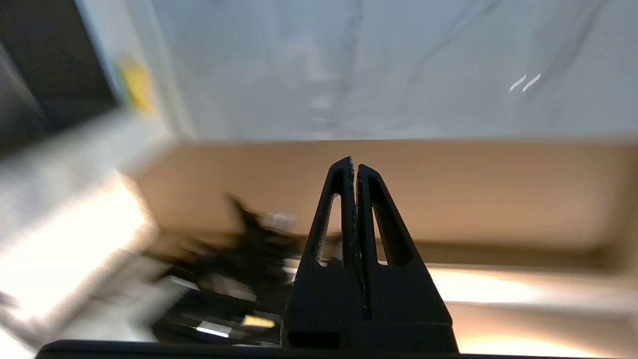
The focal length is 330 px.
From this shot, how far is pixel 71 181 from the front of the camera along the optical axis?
21.68 inches

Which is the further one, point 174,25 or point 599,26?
point 174,25

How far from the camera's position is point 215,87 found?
742 millimetres

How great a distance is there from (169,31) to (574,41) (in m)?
0.78

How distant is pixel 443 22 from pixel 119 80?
0.65m

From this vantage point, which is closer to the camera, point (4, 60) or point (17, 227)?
point (17, 227)

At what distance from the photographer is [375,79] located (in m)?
0.66

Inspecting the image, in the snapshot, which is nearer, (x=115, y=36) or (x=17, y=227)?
(x=17, y=227)

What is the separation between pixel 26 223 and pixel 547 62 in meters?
0.89

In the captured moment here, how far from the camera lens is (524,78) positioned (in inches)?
23.04

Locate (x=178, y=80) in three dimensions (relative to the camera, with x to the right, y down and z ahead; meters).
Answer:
(-0.330, -0.244, 0.747)

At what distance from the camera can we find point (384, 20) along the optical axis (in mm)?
608

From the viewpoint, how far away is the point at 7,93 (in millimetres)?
643

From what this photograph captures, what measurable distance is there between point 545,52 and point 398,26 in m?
0.26

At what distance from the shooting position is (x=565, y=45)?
55.0cm

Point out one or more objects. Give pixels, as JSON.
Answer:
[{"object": "tan panel", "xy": [448, 189]}]

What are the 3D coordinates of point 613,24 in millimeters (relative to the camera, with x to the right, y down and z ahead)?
(480, -264, 525)

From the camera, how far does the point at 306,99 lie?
710 millimetres
